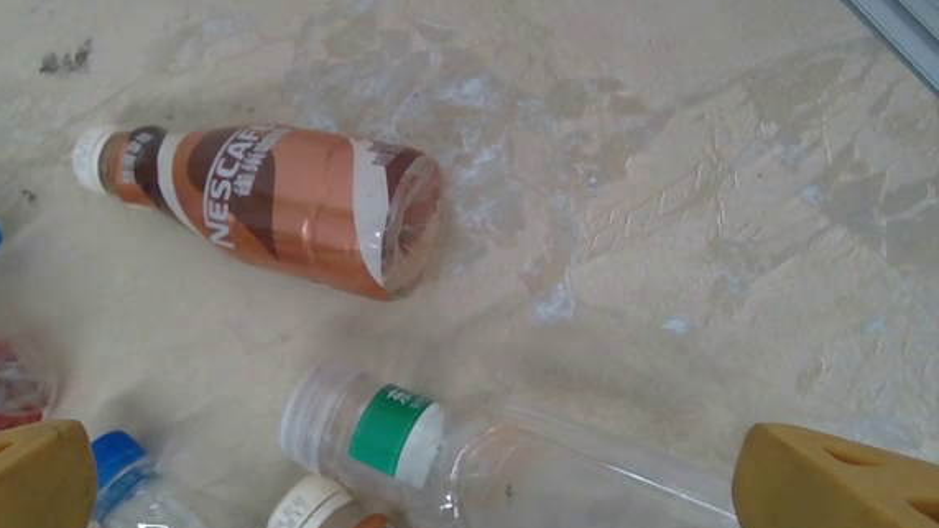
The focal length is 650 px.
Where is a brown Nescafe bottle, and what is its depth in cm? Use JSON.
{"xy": [337, 211], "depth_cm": 22.2}
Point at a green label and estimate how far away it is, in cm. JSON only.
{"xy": [397, 408], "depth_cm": 22.4}
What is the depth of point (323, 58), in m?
0.31
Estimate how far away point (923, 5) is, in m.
0.31
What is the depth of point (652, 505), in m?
0.18
